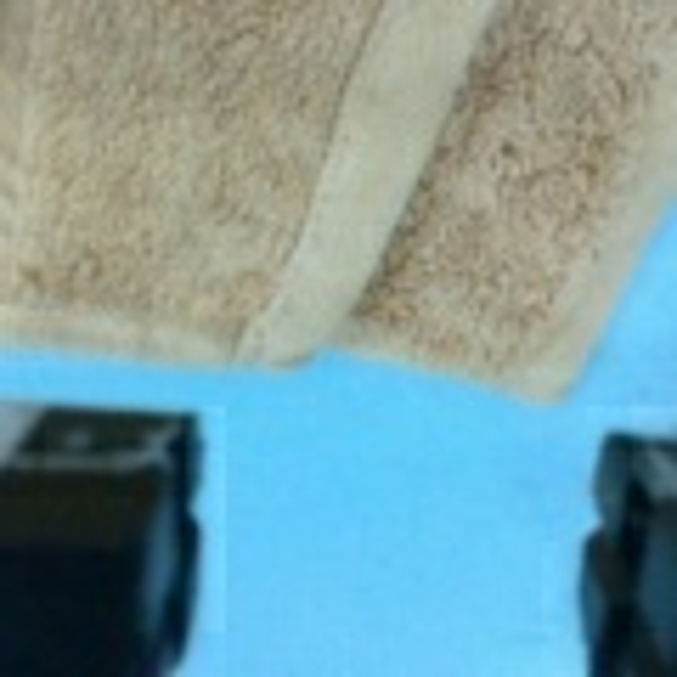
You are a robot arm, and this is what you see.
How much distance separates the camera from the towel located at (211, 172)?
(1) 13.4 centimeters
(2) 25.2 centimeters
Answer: 1
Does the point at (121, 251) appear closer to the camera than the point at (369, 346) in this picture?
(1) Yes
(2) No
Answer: 1
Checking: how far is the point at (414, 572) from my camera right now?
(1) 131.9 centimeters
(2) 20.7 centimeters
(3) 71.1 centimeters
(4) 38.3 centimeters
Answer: 2
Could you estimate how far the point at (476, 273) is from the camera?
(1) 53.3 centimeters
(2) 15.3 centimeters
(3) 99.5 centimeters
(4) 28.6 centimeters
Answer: 2
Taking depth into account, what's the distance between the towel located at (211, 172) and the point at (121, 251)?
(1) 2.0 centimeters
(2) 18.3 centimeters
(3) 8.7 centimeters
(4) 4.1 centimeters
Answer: 1
